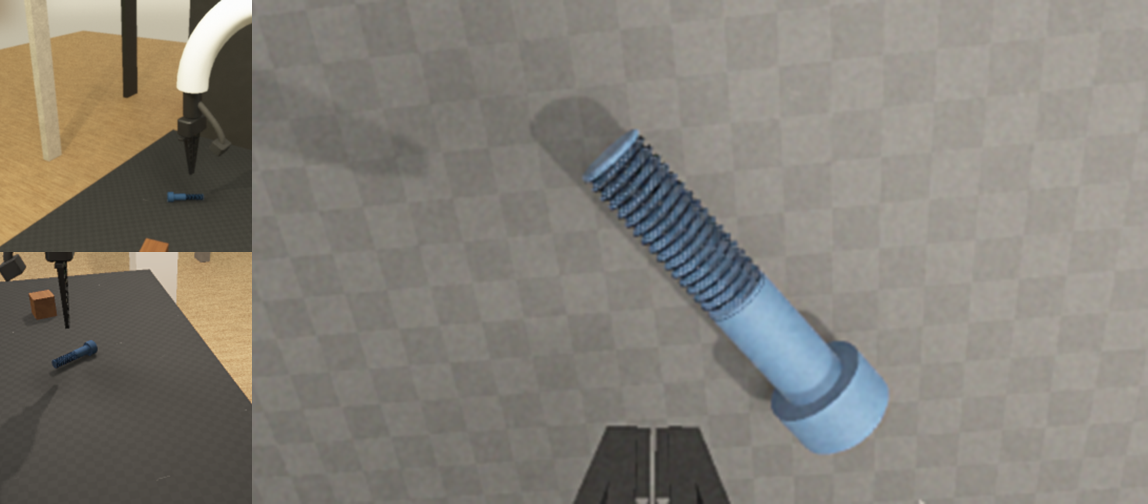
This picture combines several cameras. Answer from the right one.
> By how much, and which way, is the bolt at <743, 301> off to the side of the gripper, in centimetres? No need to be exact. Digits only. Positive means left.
-2
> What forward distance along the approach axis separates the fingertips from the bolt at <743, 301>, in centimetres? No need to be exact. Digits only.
5
